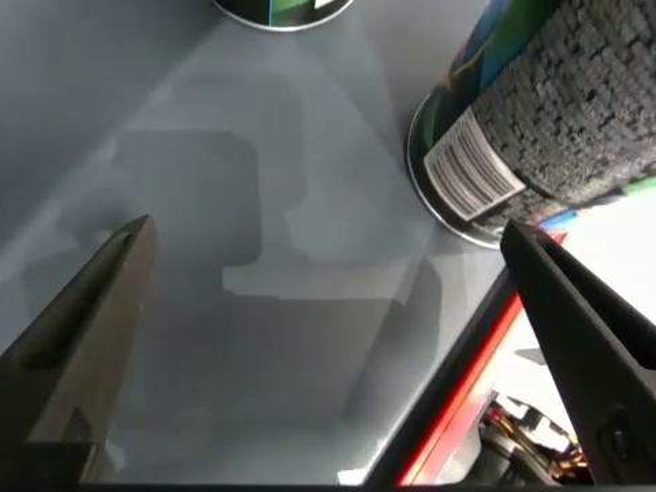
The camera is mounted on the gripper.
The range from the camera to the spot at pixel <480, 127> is 11.4 centimeters.
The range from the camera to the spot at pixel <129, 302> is 10.4 centimeters.
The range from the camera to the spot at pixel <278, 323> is 14.7 centimeters.
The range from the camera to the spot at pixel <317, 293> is 15.0 centimeters.
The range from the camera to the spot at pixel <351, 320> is 14.9 centimeters.
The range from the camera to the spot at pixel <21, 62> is 15.9 centimeters.
